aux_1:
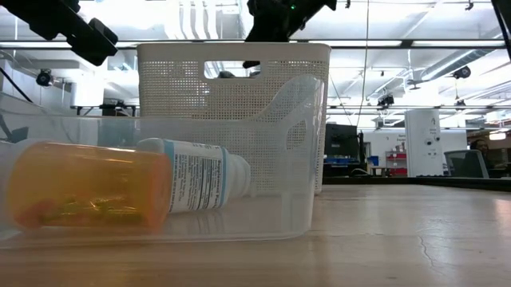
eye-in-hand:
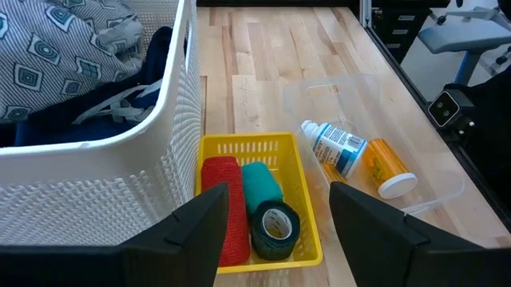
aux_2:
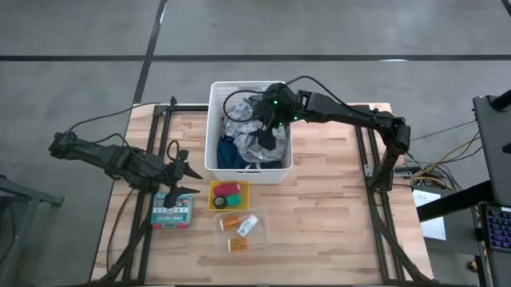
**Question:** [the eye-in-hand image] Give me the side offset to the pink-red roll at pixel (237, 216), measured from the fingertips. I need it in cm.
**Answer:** Left: 3.1cm

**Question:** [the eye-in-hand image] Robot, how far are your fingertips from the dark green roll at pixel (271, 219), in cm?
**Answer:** 16.5cm

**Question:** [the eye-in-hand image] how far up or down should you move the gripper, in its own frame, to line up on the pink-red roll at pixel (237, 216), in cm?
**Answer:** Down: 9.9cm

